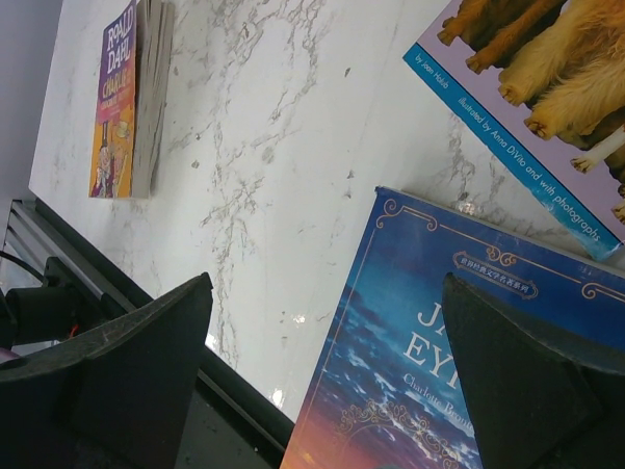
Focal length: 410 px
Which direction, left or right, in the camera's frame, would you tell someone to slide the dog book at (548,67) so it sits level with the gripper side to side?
left
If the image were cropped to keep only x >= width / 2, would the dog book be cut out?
no
